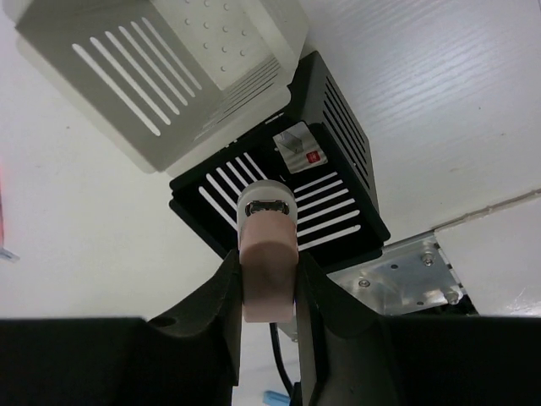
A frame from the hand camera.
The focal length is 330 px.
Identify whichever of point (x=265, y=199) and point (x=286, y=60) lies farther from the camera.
Point (x=265, y=199).
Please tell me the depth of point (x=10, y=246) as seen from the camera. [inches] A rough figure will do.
15 inches.
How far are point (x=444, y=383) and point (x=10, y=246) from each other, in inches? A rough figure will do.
19 inches.
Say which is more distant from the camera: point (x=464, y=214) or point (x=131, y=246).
Point (x=131, y=246).
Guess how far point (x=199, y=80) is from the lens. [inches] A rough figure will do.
8 inches.
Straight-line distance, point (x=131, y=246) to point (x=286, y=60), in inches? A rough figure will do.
12 inches.
